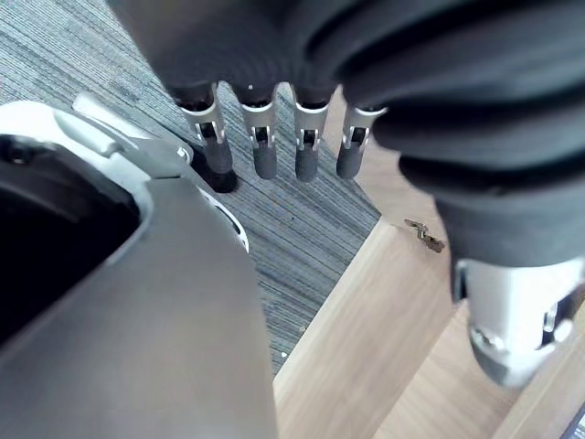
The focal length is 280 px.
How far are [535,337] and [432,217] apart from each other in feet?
1.45

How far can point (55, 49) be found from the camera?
18.13 inches

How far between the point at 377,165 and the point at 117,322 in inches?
18.71

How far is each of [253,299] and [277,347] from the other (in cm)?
66.0

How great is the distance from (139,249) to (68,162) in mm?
83

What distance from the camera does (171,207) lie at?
12.8 cm

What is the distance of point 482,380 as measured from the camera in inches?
26.63

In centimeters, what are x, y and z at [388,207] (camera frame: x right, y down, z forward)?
(19.2, -4.3, 60.5)

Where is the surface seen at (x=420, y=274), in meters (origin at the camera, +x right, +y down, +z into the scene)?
(0.318, 0.127, 0.735)

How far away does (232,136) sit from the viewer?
0.58 meters

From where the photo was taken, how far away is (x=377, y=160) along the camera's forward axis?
0.48 meters

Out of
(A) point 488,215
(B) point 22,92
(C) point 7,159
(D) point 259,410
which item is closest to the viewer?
(A) point 488,215

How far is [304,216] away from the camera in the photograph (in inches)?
26.34

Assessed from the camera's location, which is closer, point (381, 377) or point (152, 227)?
point (152, 227)

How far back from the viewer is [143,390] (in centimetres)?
7.3

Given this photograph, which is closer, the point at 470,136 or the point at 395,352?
the point at 470,136

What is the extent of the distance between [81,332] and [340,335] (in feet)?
2.27

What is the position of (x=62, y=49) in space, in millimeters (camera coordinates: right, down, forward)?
(-402, -298, 464)

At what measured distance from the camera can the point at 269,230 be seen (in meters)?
0.65

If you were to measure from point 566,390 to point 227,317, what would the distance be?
1.485 feet

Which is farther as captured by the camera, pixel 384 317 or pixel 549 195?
pixel 384 317

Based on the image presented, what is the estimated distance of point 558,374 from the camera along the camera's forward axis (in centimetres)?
32.4

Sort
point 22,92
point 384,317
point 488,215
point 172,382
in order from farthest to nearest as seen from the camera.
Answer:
point 384,317, point 22,92, point 172,382, point 488,215
